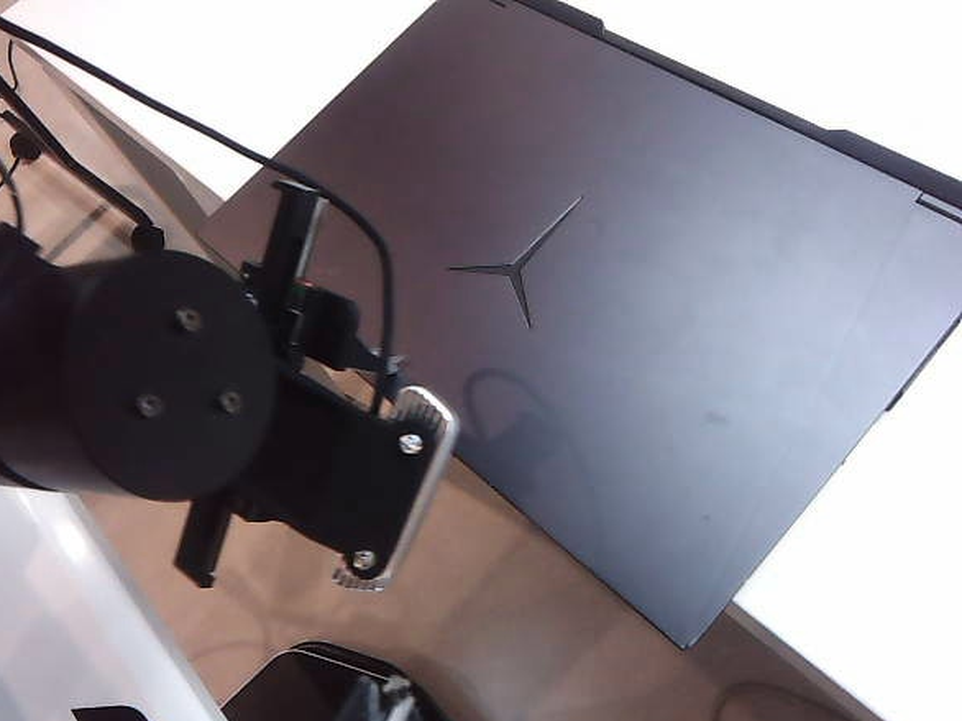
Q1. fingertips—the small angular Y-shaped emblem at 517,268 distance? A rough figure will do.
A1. The distance separating the small angular Y-shaped emblem at 517,268 from the fingertips is 31 centimeters.

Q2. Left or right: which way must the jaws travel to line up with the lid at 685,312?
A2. The side of the gripper that the lid at 685,312 is on is the right.

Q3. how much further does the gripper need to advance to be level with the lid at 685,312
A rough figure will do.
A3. The axial distance from the jaws to the lid at 685,312 is 27 centimeters.

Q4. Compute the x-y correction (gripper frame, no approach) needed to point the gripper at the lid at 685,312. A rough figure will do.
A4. To line the gripper up with the lid at 685,312 in its own frame, it should move 12 centimeters to the right and 7 centimeters down.

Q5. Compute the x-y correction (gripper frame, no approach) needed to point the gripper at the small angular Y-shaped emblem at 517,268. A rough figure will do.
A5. To line the gripper up with the small angular Y-shaped emblem at 517,268 in its own frame, it should move 4 centimeters to the right and 7 centimeters down.

